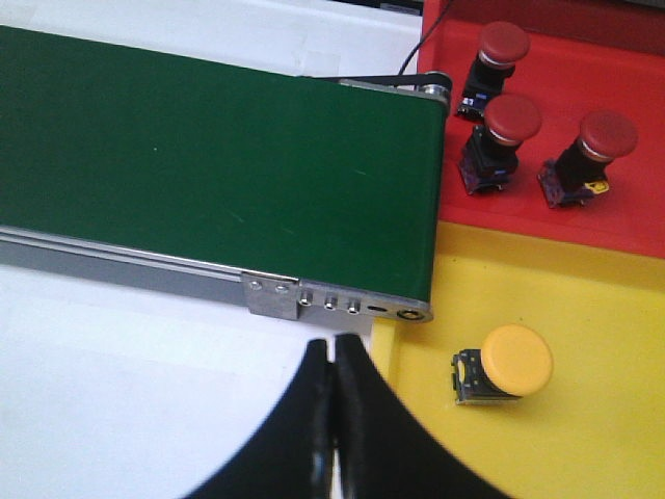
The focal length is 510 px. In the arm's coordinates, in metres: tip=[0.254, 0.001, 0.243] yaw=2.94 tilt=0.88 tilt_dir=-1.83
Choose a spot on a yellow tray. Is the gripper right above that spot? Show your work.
Yellow tray: pixel (604, 291)
Going straight down, the gripper lands at: (315, 475)
Gap right in the picture ≈ 0.209 m
Gap up in the picture ≈ 0.120 m
Picture right, in the arm's axes = (cos(yaw), sin(yaw)) = (cos(2.94), sin(2.94)) = (-0.980, 0.200)
Picture up, in the arm's axes = (-sin(yaw), cos(yaw)) = (-0.200, -0.980)
Move = gap right × picture right + gap up × picture up = 0.209 × (-0.980, 0.200) + 0.120 × (-0.200, -0.980) = (-0.229, -0.076) m
Goal = tip + move = (0.254, 0.001) + (-0.229, -0.076) = (0.025, -0.075) m
Length of the move = √((-0.229)² + (-0.076)²) = 0.241 m
Lined up (within 0.02 m)? 0.241 ≥ 0.02, so no
